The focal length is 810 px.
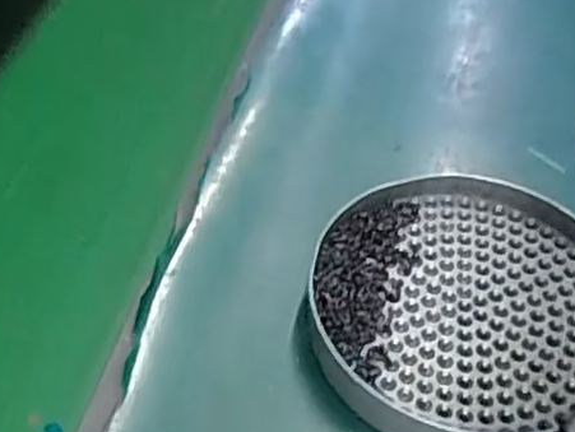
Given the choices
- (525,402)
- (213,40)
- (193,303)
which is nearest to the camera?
(525,402)

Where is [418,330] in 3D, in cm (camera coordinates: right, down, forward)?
(4.7, 4.2, 29.5)

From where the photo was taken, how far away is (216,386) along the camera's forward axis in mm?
288

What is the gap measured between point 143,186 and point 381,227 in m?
0.112

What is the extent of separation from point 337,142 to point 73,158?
0.403 feet

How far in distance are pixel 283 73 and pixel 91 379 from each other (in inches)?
7.11

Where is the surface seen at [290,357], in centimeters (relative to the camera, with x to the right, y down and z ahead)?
(0.1, 5.2, 29.8)

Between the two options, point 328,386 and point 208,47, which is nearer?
point 328,386

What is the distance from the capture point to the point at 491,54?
0.427 m

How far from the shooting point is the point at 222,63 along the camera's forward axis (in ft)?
1.346

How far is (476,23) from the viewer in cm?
44.5

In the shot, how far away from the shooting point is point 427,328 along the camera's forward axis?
0.296 metres

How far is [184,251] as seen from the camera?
324 mm

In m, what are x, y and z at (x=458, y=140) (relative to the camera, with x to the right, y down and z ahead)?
(0.078, -0.034, 0.381)

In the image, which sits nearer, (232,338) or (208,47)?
(232,338)

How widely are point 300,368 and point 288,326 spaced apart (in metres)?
0.019

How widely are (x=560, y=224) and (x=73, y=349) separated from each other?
197 millimetres

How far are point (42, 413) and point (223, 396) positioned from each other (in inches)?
2.64

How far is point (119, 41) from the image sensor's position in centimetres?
43.3

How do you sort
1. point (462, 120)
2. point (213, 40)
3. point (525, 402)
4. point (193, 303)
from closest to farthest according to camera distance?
point (525, 402)
point (193, 303)
point (462, 120)
point (213, 40)

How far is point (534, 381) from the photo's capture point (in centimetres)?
28.3

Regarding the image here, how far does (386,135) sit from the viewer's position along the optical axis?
0.379 metres

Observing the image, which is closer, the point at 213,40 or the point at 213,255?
the point at 213,255
